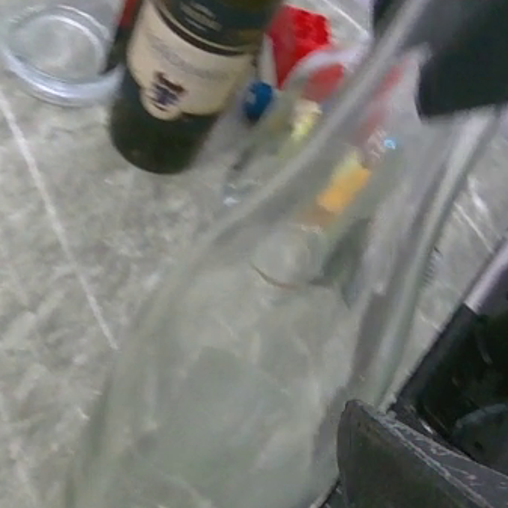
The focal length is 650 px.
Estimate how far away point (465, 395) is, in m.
0.474
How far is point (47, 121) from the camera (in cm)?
46.4
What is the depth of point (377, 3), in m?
0.148
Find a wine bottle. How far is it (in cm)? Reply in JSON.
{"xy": [208, 9], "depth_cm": 35.2}
